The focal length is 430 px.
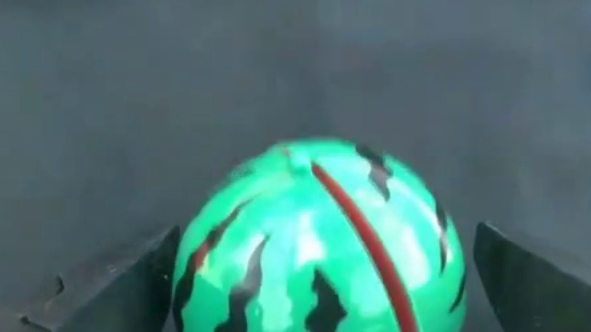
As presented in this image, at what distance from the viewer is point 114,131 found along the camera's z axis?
0.123 meters

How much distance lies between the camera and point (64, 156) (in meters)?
0.120

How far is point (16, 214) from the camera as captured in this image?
11.7cm

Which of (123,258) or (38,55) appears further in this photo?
(38,55)

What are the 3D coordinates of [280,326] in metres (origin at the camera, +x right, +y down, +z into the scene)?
(-0.002, 0.027, 0.072)

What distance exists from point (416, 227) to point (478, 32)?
86mm

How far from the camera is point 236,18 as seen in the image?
12.9 centimetres

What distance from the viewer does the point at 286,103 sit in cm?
12.8

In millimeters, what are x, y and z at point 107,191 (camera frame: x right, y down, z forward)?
(-52, 7, 120)

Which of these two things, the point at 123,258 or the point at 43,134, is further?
the point at 43,134

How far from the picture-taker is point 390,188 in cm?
8.1

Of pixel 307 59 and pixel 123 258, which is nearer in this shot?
pixel 123 258

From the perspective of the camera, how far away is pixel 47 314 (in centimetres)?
6.0

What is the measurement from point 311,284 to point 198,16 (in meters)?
0.091

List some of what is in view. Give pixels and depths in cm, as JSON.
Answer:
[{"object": "ball", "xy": [318, 275], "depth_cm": 7.2}]

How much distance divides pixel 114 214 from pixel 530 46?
0.448 feet

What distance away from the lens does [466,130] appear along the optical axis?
13.2 centimetres

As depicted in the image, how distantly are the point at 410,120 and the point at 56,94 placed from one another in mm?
103
